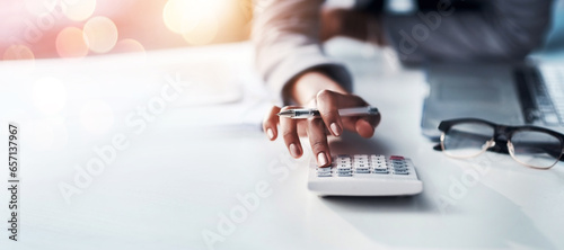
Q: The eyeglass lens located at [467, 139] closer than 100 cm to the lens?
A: Yes
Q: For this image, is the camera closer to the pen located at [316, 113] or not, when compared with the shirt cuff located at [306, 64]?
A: Yes
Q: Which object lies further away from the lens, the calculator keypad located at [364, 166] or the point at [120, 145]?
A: The point at [120, 145] is the more distant one.
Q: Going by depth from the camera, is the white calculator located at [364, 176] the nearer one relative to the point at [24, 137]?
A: Yes
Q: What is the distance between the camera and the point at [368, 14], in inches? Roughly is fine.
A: The depth is 50 in.
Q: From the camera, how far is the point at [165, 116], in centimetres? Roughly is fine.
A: 96 cm from the camera.
